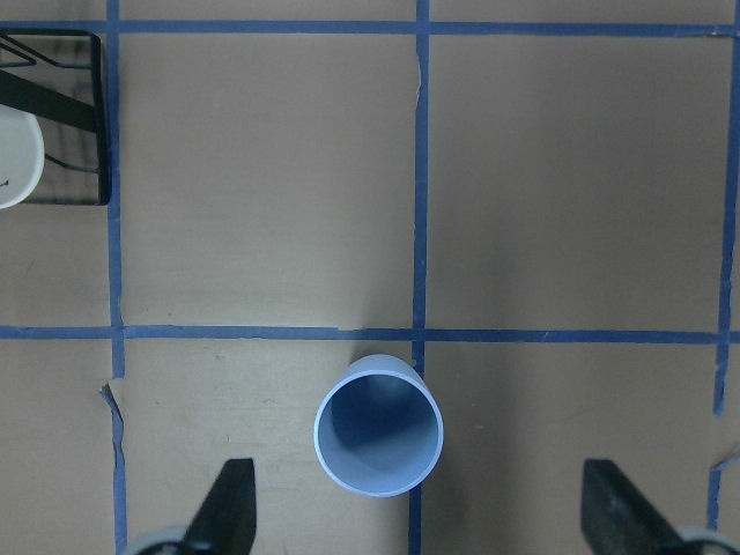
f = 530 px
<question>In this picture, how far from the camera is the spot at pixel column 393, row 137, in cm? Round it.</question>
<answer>42 centimeters</answer>
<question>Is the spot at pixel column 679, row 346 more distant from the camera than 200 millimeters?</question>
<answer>yes</answer>
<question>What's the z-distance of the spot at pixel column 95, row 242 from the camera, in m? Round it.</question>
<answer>0.43 meters</answer>
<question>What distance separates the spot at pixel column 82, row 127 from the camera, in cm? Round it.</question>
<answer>39 centimeters</answer>
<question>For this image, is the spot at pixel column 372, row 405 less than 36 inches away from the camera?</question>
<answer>yes</answer>
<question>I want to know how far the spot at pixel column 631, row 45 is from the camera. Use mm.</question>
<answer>409 millimeters</answer>
